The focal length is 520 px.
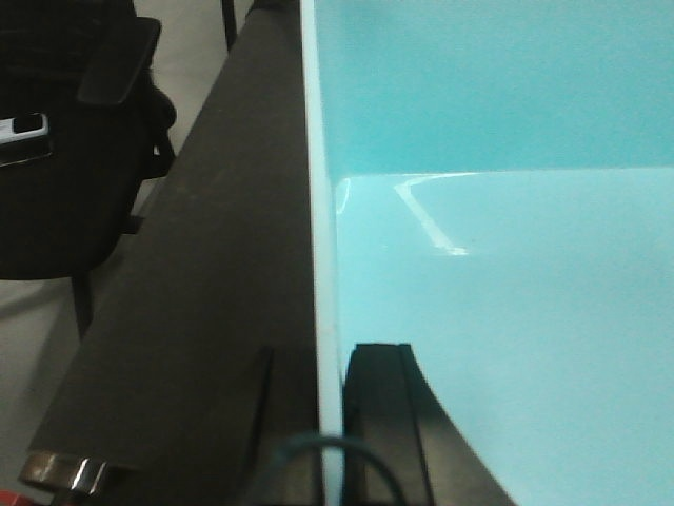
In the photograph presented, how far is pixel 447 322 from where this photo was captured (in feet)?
0.689

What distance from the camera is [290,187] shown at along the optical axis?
0.623 metres

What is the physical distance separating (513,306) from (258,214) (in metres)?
0.412

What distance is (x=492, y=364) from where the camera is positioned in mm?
201

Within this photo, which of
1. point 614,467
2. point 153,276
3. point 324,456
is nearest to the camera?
point 324,456

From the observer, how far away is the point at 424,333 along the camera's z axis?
0.212 metres

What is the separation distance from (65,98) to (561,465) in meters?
1.306

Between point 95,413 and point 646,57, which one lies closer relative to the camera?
point 646,57

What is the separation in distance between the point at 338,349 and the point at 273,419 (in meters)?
0.016

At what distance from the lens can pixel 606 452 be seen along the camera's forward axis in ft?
0.613

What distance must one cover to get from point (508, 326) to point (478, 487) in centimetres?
14.6

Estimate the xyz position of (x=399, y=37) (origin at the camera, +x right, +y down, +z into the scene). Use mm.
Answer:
(27, -71, 196)

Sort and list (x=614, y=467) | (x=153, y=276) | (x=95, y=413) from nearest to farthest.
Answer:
(x=614, y=467) → (x=95, y=413) → (x=153, y=276)

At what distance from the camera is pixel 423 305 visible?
215 millimetres

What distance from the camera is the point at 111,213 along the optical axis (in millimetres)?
1052

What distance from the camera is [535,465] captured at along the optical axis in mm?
188

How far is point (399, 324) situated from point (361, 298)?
1.9 cm

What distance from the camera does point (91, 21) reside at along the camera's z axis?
3.877 ft

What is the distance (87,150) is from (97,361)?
79.9cm

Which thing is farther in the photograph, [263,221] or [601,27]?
[263,221]

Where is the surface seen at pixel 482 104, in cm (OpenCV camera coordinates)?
(6.3, -5.0, 21.4)

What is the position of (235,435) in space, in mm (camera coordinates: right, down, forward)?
(-13, 30, 76)

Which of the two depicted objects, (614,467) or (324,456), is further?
(614,467)
